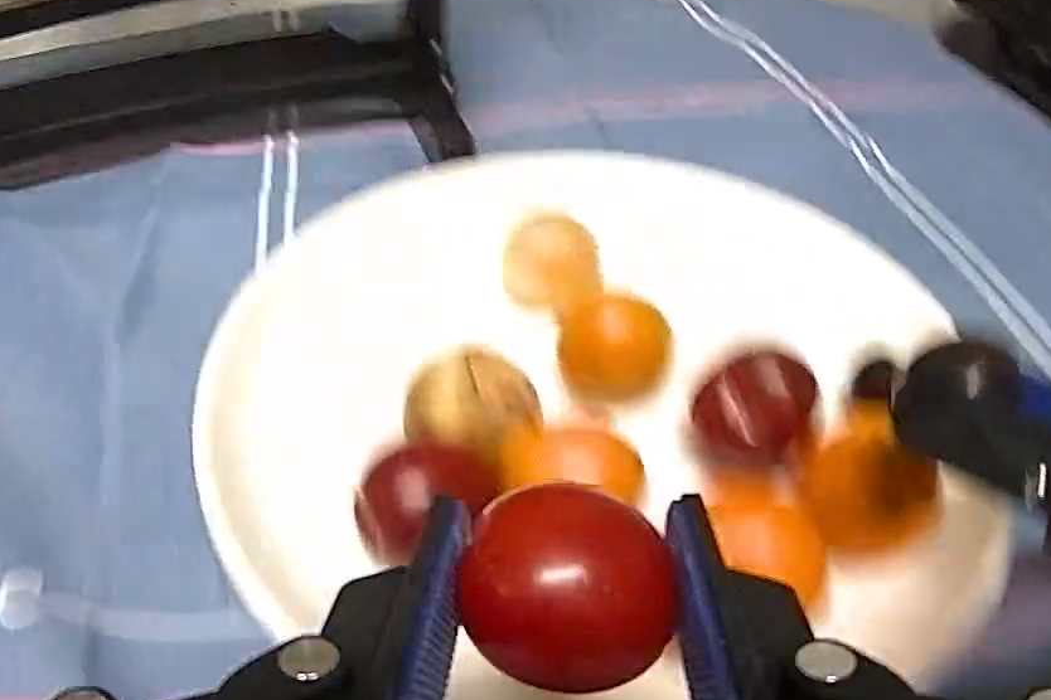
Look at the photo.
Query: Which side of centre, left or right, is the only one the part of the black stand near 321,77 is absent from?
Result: Right.
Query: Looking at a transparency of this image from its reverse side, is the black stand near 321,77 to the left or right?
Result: Right.
